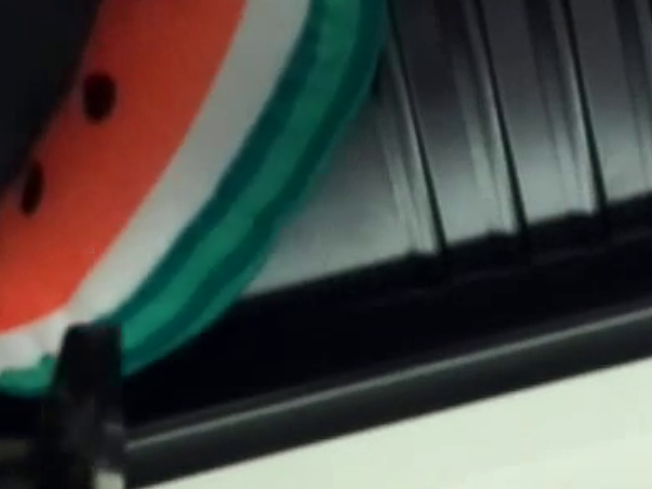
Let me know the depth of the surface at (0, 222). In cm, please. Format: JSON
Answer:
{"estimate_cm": 22.2}
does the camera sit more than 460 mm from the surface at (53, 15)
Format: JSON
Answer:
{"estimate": false}
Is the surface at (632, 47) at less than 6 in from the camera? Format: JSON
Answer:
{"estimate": false}
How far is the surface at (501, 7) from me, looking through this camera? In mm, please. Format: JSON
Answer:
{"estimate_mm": 250}
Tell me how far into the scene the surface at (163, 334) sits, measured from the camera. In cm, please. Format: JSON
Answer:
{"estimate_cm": 22.0}
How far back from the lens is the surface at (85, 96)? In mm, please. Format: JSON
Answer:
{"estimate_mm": 211}
